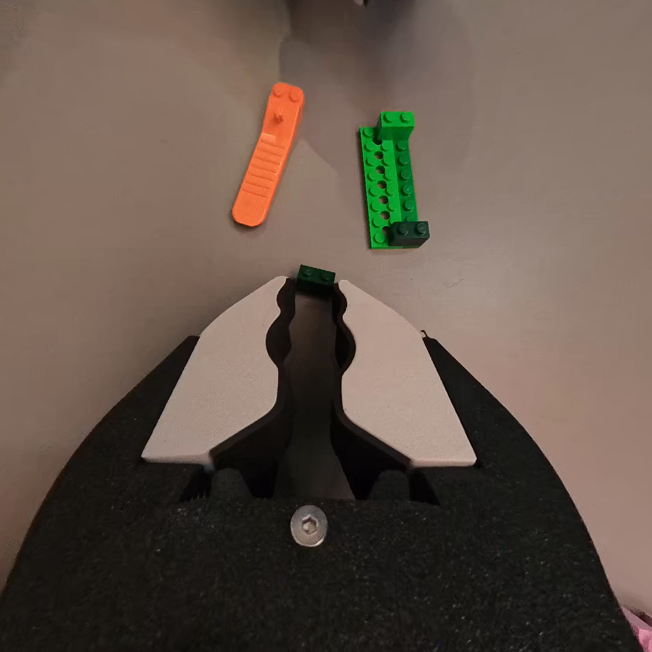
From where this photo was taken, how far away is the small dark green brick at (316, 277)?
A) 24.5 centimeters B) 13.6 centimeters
B
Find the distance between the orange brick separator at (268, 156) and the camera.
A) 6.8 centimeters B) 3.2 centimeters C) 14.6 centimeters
C
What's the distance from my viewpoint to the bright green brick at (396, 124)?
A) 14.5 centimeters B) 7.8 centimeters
A
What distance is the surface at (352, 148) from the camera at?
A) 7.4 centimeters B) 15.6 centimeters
B
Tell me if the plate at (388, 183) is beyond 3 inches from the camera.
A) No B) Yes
B
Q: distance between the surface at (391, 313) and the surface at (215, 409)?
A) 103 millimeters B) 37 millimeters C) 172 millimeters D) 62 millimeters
D
